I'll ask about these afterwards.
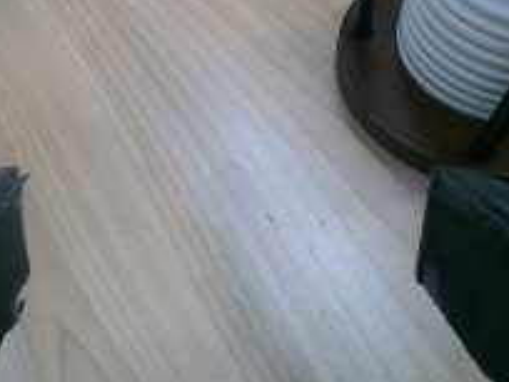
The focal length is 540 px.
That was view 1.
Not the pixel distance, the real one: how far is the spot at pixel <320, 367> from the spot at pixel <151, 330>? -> 5.4 cm.
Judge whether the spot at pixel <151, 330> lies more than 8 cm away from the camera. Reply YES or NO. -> YES.
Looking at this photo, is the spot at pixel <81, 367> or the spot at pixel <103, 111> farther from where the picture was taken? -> The spot at pixel <103, 111>.
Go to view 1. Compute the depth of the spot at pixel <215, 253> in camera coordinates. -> 18.8 cm.
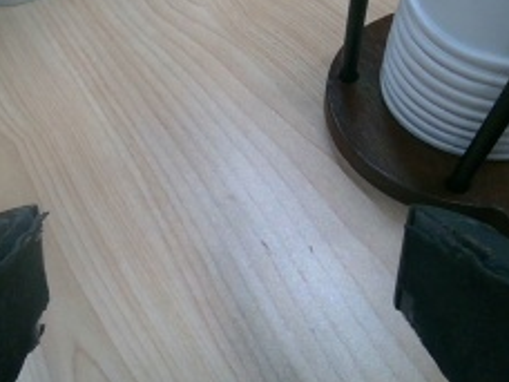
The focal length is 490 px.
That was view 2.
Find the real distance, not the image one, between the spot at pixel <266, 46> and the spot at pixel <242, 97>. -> 3.5 cm.
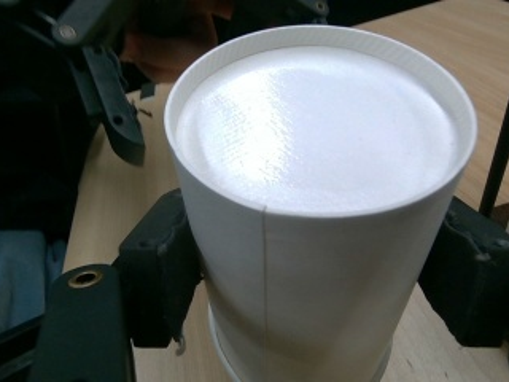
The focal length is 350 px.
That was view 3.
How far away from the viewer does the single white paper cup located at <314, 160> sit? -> 6.2 cm.
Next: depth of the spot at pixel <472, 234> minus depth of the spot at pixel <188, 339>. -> -14.6 cm.
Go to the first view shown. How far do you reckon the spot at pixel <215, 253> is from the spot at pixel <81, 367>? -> 5.8 cm.
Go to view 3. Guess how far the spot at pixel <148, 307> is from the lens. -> 7.1 cm.
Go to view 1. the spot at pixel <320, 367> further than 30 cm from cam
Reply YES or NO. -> NO.
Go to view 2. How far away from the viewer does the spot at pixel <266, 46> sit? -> 24.7 cm.
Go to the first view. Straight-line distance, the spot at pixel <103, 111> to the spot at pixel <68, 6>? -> 6.7 cm.
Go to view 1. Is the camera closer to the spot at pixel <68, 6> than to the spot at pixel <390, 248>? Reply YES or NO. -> NO.
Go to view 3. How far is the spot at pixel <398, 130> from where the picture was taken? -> 6.4 cm.
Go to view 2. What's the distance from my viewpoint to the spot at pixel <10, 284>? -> 7.3 cm.
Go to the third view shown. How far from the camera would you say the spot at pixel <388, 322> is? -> 7.7 cm.
